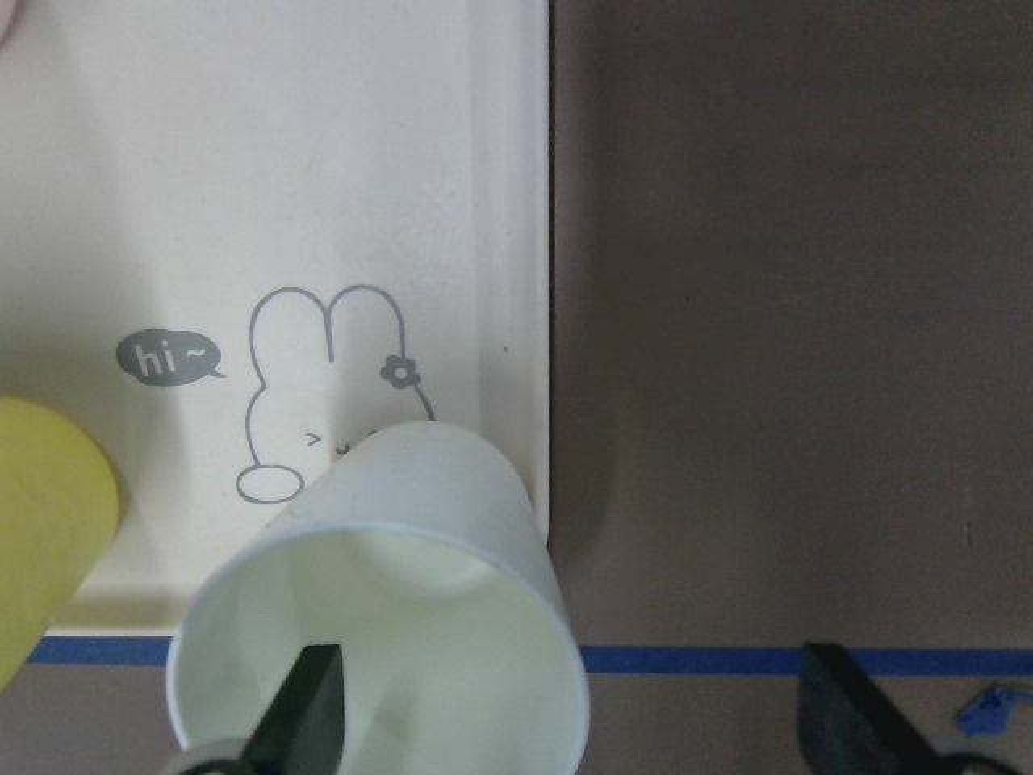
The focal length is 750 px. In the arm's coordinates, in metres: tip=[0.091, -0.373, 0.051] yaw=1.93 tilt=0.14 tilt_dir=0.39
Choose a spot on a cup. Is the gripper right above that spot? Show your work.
Cup: pixel (407, 561)
Spot straight below the gripper: (578, 659)
Error right in the picture ≈ -0.046 m
Error up in the picture ≈ -0.008 m (measured parallel to the ground, though from here the point appears above the landing spot)
Picture right, in the arm's axes = (cos(yaw), sin(yaw)) = (cos(1.93), sin(1.93)) = (-0.352, 0.936)
Picture up, in the arm's axes = (-sin(yaw), cos(yaw)) = (-0.936, -0.352)
Move = error right * picture right + error up * picture up = -0.046 * (-0.352, 0.936) + (-0.008) * (-0.936, -0.352) = (0.024, -0.040) m
Goal = tip + move = (0.091, -0.373) + (0.024, -0.040) = (0.115, -0.413) m
Length of the move = sqrt(0.024^2 + (-0.040)^2) = 0.047 m
Lined up (within 0.02 m)? 0.047 >= 0.02, so no
